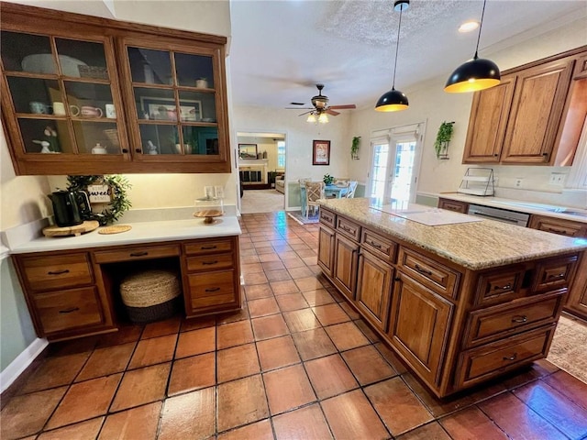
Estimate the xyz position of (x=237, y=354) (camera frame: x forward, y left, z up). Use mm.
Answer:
(1784, 428, -1020)

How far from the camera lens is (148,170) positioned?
1918mm

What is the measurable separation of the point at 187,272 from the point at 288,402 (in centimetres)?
124

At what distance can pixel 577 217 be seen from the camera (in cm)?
200

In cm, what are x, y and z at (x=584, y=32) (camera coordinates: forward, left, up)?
(222, -275, 177)

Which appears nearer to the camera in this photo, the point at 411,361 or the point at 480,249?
the point at 480,249

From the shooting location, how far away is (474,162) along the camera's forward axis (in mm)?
3123

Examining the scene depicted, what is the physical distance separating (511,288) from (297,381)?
1.39 metres

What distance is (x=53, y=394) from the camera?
146 cm

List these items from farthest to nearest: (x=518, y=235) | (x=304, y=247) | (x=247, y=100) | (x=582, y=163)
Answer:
(x=247, y=100), (x=304, y=247), (x=582, y=163), (x=518, y=235)

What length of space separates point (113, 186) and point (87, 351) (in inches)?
52.0

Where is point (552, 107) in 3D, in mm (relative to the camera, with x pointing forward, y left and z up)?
(2359, -2600, 1127)

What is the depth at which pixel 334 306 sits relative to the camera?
237cm

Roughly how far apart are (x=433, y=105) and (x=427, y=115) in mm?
155

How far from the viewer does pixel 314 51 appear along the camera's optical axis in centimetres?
295

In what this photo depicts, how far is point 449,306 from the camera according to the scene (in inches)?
49.9

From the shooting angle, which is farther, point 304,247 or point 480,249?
point 304,247

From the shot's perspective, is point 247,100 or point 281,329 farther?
point 247,100

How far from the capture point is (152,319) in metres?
2.11

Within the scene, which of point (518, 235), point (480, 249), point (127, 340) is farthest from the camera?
point (127, 340)

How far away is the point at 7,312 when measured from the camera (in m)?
1.55

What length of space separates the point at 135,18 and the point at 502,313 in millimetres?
3020

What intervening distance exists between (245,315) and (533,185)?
3604 mm
